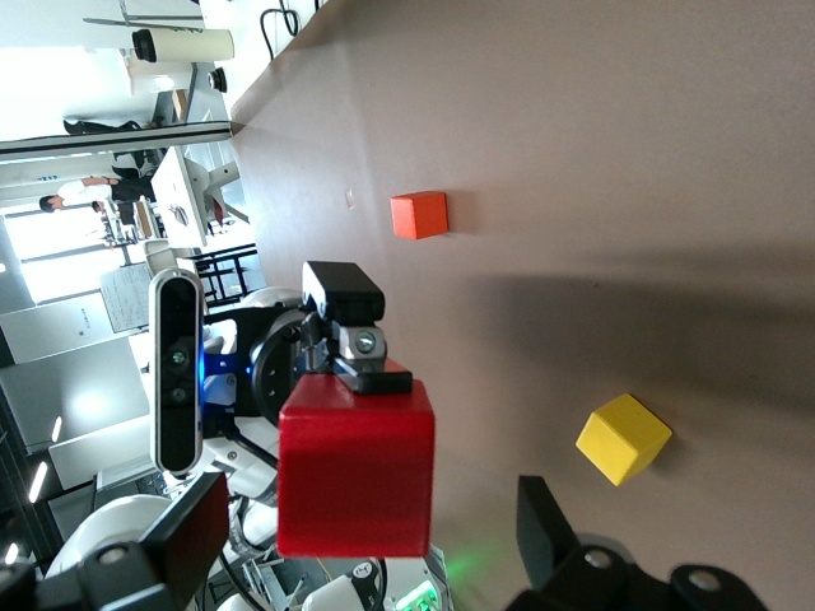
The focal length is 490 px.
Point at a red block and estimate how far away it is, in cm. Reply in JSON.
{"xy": [354, 476], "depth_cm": 17.7}
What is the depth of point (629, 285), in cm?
40.7
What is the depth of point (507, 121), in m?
0.474
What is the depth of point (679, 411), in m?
0.399
